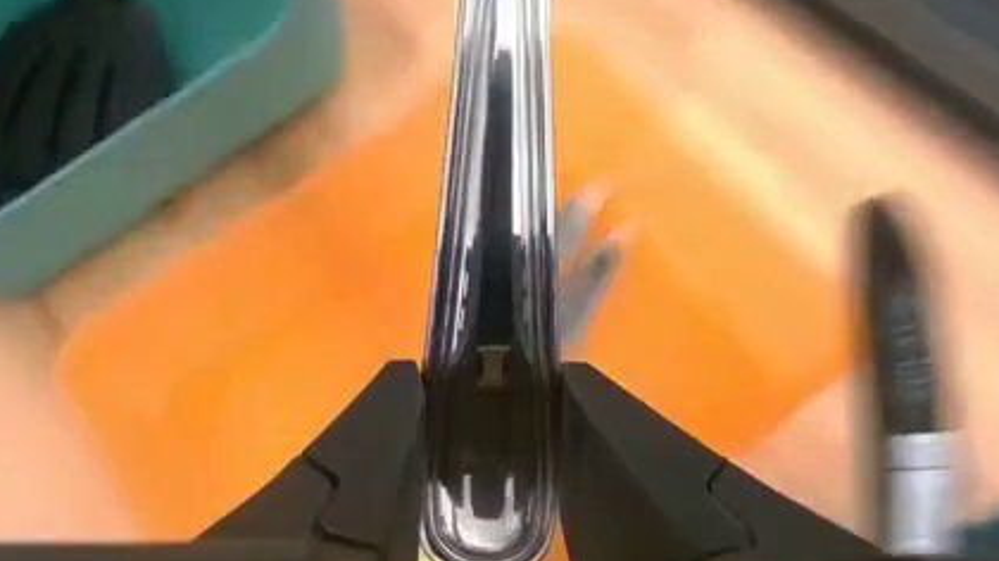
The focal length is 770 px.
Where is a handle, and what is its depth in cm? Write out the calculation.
Location: (491, 343)
Edges: (443, 204), (553, 206)
Apparent size = sqrt((553 - 443)^2 + (206 - 204)^2) = 110 px
Physical size ≈ 1.4 cm
Depth = focal length * physical size / apparent size = 770 * 1.4 / 110 = 9.8 cm
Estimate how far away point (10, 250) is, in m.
0.339
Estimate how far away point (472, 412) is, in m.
0.101
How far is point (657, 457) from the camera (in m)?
0.076
